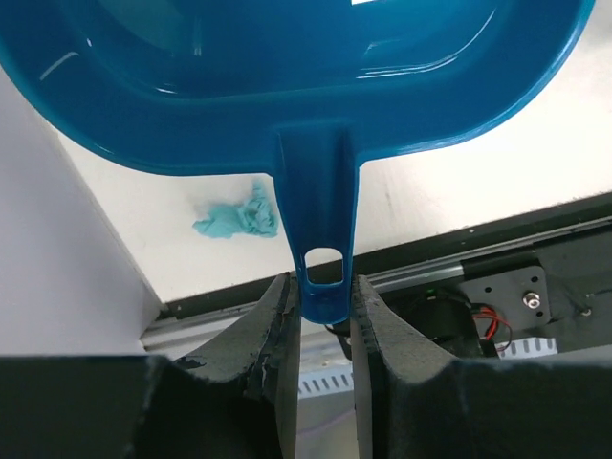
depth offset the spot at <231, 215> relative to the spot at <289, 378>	24.2 cm.
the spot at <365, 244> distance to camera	36.5 cm.
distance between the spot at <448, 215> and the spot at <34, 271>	34.8 cm.
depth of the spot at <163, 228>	38.9 cm.
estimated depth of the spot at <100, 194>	38.2 cm.
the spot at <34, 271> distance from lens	35.7 cm.
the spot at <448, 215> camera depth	34.0 cm.
